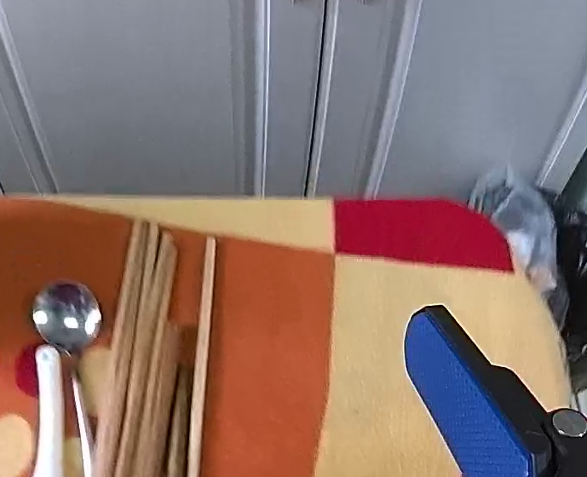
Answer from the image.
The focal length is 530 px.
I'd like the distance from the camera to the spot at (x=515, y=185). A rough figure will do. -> The spot at (x=515, y=185) sits about 70 cm away.
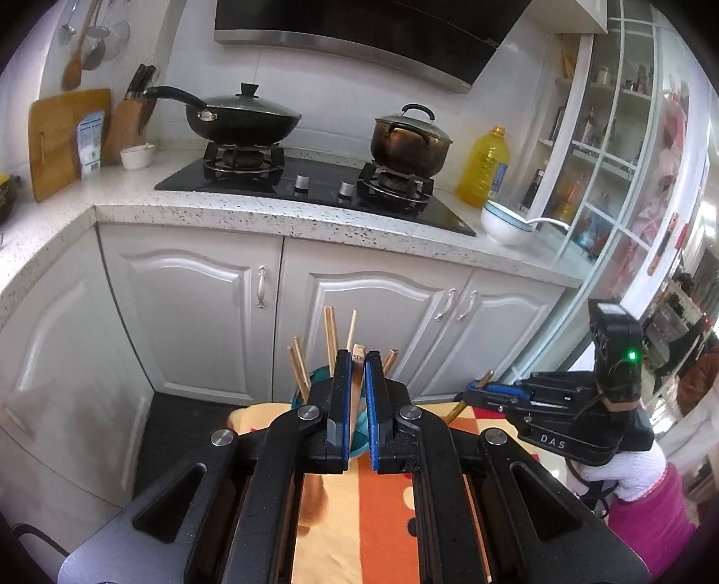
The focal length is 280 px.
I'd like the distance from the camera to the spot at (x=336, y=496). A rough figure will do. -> The spot at (x=336, y=496) sits about 34 cm away.
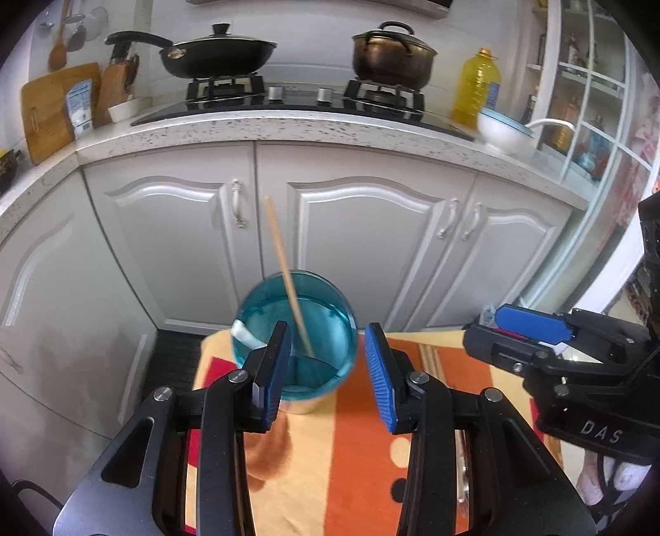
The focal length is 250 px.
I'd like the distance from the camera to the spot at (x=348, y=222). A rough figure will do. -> The spot at (x=348, y=222) sits about 52 cm away.
